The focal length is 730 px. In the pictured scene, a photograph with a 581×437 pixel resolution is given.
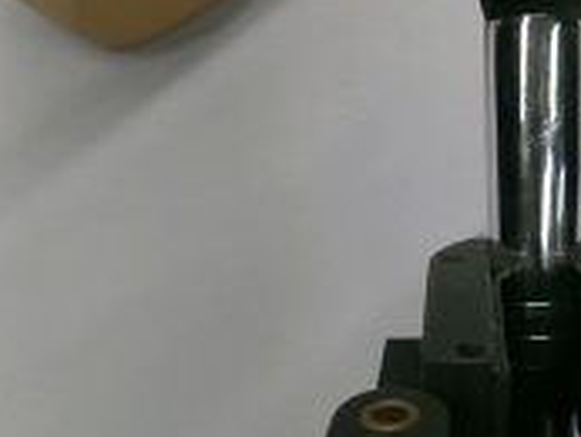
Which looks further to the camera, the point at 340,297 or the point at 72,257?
the point at 72,257

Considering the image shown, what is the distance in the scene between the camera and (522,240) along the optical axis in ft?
0.262

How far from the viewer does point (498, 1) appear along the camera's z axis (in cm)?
7.8

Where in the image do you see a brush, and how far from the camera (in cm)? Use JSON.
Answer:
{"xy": [532, 159], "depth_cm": 7.7}

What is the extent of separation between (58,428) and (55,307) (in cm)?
3.1

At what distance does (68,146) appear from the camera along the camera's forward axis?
0.221m

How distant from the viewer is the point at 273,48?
0.216 metres

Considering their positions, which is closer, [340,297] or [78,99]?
[340,297]

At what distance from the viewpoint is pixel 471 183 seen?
18.9 cm

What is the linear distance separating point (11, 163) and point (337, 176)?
0.296 feet

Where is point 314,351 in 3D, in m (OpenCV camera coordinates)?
(0.006, 0.033, 0.185)

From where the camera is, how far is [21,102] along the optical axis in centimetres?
22.9

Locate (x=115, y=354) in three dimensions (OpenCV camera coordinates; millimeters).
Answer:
(-42, 35, 197)

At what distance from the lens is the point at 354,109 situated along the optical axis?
0.204 meters

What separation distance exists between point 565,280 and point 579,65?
24mm

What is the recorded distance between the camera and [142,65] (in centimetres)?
22.4

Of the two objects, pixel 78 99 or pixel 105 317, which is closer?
pixel 105 317

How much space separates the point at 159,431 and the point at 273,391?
0.096ft
